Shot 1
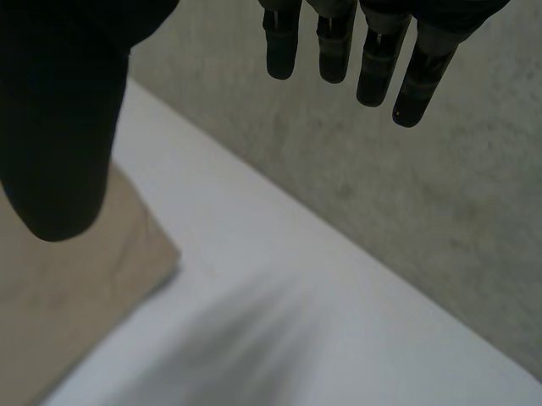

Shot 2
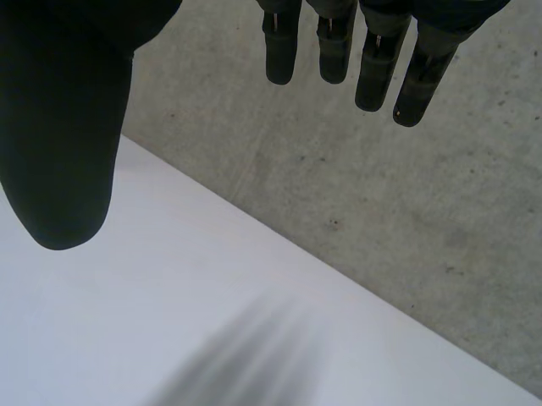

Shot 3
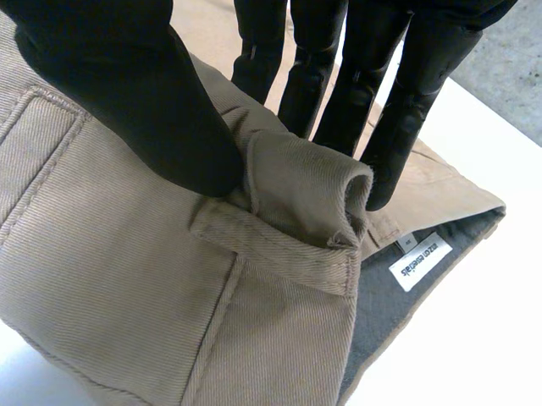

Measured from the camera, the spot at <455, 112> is 537 millimeters away.
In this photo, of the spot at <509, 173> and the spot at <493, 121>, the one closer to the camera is the spot at <509, 173>.
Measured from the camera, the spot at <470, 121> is 532 millimeters away.
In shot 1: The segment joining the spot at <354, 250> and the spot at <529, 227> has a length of 268 millimeters.
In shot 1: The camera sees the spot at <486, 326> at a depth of 550 millimeters.
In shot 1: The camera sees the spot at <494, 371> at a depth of 498 millimeters.
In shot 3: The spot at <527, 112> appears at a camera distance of 566 millimeters.
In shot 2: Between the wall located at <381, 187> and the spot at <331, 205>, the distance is 93 millimeters.
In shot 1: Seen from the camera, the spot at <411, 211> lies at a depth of 579 millimeters.
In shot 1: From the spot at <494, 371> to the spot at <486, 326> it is 75 millimeters.
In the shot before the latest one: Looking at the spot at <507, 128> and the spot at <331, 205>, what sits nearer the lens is the spot at <507, 128>.
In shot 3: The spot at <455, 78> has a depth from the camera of 620 millimeters.
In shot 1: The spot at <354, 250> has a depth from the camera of 605 millimeters.
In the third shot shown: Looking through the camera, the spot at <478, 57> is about 588 millimeters away.
